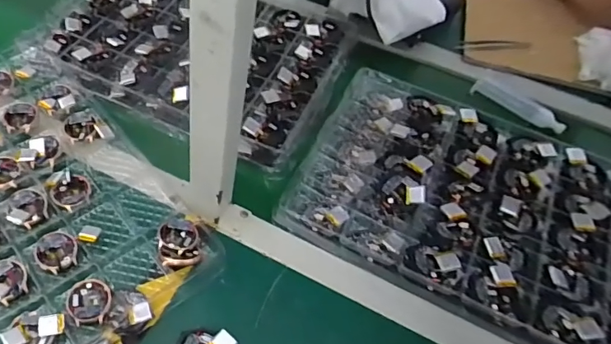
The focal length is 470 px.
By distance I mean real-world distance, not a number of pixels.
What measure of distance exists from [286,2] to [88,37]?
35.9 centimetres

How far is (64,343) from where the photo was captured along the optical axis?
1.354 feet

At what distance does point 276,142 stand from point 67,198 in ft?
0.894

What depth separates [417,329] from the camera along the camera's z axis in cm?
51.9

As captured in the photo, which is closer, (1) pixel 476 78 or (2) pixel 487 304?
(2) pixel 487 304

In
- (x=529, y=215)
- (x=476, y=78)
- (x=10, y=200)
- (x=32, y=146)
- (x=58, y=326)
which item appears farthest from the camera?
(x=476, y=78)

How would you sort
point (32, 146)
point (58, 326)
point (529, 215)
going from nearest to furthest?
point (58, 326), point (32, 146), point (529, 215)

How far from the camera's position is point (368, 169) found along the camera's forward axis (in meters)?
0.629

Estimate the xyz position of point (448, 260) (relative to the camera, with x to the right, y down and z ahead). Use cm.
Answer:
(15.1, 9.9, 55.7)

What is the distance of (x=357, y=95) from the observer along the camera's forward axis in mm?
722

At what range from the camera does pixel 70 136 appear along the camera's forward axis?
55.2cm

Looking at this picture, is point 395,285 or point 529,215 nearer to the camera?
point 395,285

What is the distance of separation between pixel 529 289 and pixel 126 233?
0.446 metres

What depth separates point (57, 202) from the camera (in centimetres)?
49.5

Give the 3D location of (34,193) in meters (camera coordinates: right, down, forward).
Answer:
(-0.311, 0.024, 0.494)

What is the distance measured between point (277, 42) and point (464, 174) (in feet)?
1.086

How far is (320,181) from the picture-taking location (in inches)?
24.20

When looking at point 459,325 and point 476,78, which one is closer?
point 459,325

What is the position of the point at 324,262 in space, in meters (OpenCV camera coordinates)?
(0.018, 0.102, 0.541)

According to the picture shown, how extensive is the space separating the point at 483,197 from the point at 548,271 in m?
0.104

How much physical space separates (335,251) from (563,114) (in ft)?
1.545

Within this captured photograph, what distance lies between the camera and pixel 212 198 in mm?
508

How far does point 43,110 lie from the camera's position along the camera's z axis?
57.2cm
